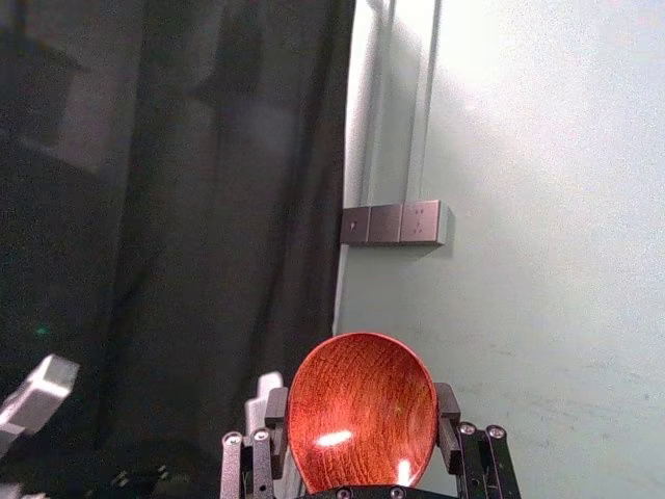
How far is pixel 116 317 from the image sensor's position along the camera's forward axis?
0.764 meters

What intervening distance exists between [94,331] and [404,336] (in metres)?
0.606

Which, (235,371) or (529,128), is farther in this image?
(235,371)

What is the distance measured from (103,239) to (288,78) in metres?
0.548

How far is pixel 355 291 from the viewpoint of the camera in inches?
38.94

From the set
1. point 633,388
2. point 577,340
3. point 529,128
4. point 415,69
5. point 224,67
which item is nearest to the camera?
point 633,388

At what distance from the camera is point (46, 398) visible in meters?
0.294

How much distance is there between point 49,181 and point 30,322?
23.7 centimetres

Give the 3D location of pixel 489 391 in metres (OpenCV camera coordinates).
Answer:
(0.289, 0.258, 0.744)

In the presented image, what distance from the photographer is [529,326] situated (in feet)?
2.348

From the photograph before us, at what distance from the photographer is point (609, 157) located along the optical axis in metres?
0.671

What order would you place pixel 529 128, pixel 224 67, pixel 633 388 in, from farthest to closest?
pixel 224 67, pixel 529 128, pixel 633 388

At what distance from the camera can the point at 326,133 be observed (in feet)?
3.338

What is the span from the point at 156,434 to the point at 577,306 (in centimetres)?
81.9

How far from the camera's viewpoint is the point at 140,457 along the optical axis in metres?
0.792

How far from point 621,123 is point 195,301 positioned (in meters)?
0.842

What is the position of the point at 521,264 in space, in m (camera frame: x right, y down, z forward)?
(0.344, 0.025, 0.740)

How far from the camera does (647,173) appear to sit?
0.632 metres

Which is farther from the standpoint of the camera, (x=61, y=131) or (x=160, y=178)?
(x=160, y=178)

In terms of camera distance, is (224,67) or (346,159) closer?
(224,67)

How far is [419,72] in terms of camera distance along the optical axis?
963 millimetres

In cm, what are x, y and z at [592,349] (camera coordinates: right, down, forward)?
(41.6, 15.8, 64.6)

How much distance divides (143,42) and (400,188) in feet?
1.946
